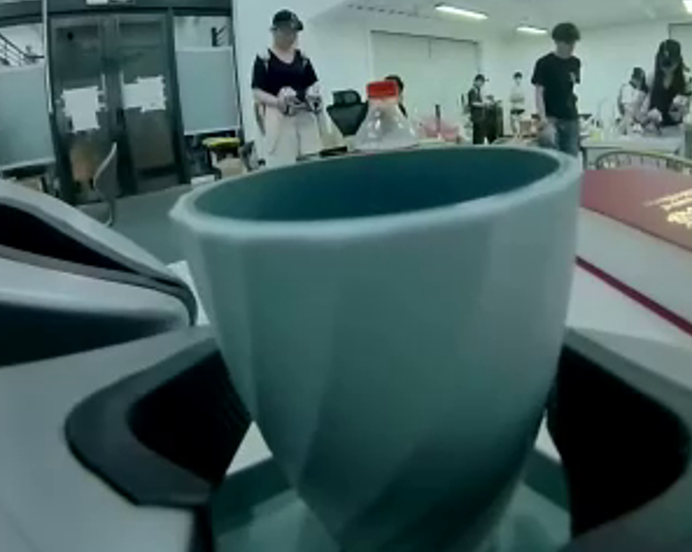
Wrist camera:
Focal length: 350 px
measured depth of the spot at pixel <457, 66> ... 538.0cm.
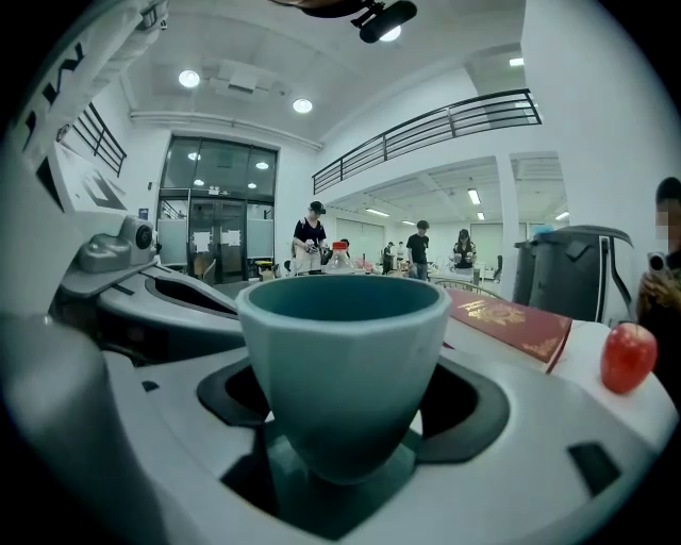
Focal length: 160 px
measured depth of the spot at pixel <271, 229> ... 515.2cm.
